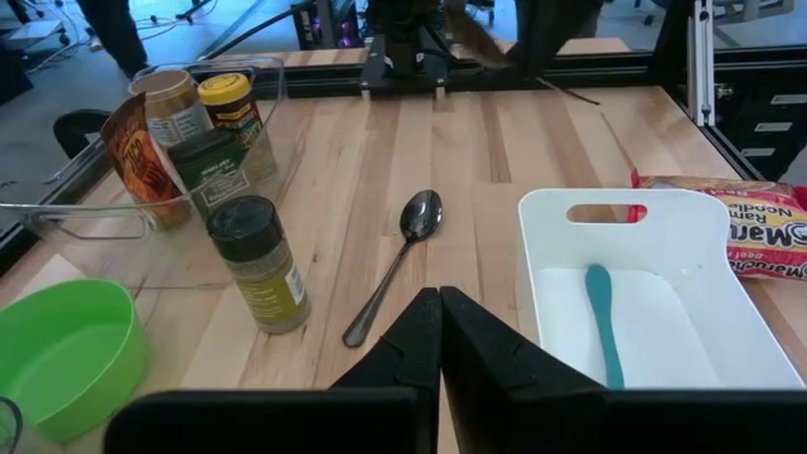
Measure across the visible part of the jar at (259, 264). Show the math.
True size ≈ 4.0 cm
Edges: (235, 277), (289, 250)
Apparent size = √((289 - 235)² + (277 - 250)²) = 60 px
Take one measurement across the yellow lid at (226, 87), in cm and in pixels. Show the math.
True size ≈ 4.6 cm
Edges: (200, 96), (247, 81)
Apparent size = √((247 - 200)² + (96 - 81)²) = 49 px
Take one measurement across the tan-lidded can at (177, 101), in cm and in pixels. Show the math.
True size ≈ 5.2 cm
Edges: (146, 116), (197, 93)
Apparent size = √((197 - 146)² + (116 - 93)²) = 56 px
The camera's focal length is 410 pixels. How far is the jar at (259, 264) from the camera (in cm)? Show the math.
Depth = focal length × true size / apparent size = 410 × 4.0 / 60 = 27.3 cm
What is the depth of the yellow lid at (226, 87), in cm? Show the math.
Depth = focal length × true size / apparent size = 410 × 4.6 / 49 = 38.5 cm
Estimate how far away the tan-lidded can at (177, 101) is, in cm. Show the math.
Depth = focal length × true size / apparent size = 410 × 5.2 / 56 = 38.1 cm
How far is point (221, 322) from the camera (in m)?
0.331
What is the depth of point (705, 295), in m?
0.287
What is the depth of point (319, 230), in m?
0.403
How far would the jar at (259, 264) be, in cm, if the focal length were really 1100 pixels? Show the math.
Depth = focal length × true size / apparent size = 1100 × 4.0 / 60 = 73.3 cm
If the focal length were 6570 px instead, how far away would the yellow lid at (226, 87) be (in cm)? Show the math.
Depth = focal length × true size / apparent size = 6570 × 4.6 / 49 = 616.8 cm
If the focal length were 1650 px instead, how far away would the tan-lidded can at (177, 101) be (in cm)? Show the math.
Depth = focal length × true size / apparent size = 1650 × 5.2 / 56 = 153.2 cm
